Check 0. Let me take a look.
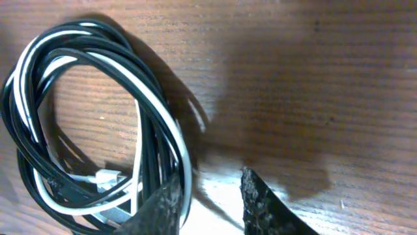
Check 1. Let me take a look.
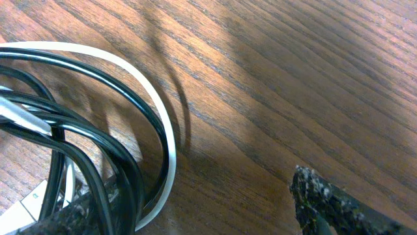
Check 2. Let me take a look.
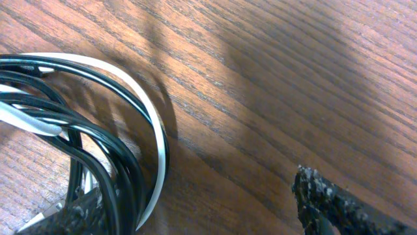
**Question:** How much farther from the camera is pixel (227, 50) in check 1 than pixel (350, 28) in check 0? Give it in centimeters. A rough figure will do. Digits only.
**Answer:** 3

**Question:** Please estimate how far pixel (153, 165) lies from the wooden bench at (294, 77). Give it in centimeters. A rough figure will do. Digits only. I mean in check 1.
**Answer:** 9

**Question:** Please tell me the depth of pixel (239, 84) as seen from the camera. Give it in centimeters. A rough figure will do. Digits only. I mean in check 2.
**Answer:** 11

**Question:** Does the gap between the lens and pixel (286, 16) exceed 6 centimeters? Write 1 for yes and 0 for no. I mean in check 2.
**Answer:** 1

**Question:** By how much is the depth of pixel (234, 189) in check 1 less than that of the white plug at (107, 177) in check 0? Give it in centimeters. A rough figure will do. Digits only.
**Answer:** 2

